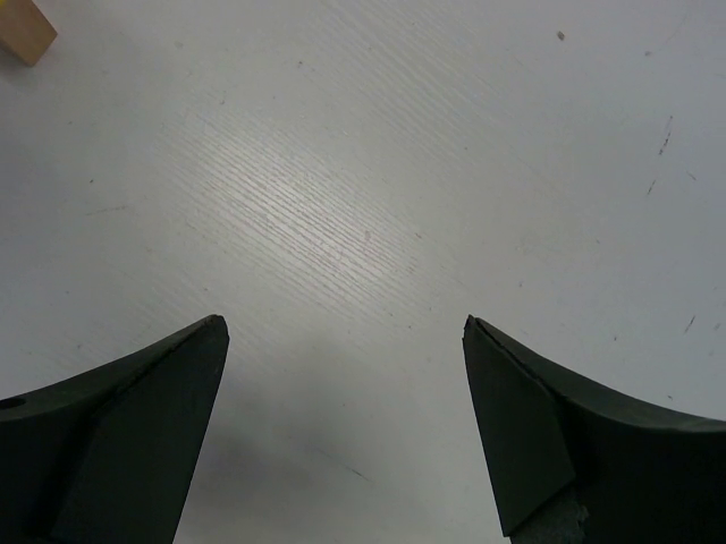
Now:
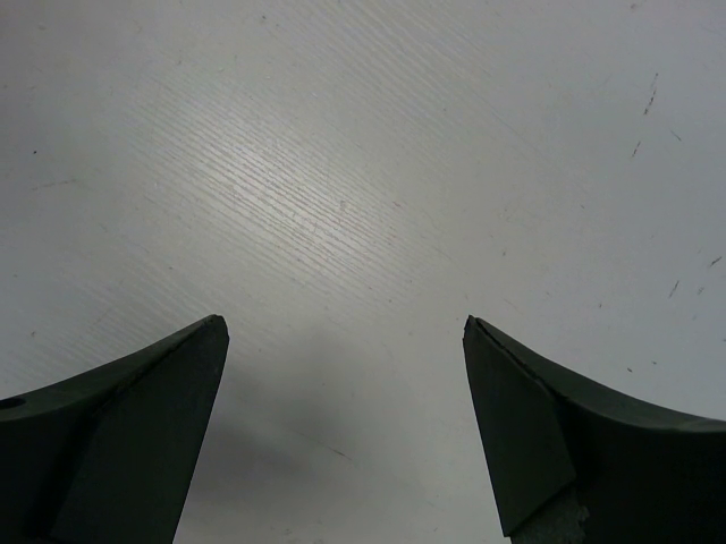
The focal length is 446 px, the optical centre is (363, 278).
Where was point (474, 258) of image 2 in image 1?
[491, 289]
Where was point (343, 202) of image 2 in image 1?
[368, 232]
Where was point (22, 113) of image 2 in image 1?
[83, 147]
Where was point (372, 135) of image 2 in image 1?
[397, 170]
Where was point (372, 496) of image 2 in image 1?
[387, 517]
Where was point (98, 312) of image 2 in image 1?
[138, 328]
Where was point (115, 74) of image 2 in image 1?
[165, 112]
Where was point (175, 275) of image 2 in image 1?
[210, 297]
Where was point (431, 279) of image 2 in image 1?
[449, 307]
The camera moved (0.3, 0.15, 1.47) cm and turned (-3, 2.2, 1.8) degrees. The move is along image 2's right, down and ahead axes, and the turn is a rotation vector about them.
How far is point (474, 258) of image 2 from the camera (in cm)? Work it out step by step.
Same point in image 1: (491, 289)
Lens distortion: small
Without the rotation = (491, 289) rotated by (3, -2.2, -1.8) degrees = (473, 262)
Disparity in y = 262 - 258 = 4 px, too small to triangulate
Estimated depth ≈ 27.8 cm
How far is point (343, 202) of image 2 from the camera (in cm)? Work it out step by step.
Same point in image 1: (368, 232)
Lens distortion: small
Without the rotation = (368, 232) rotated by (3, -2.2, -1.8) degrees = (349, 208)
Disparity in x = 349 - 343 = 6 px, too small to triangulate
Estimated depth ≈ 25.8 cm
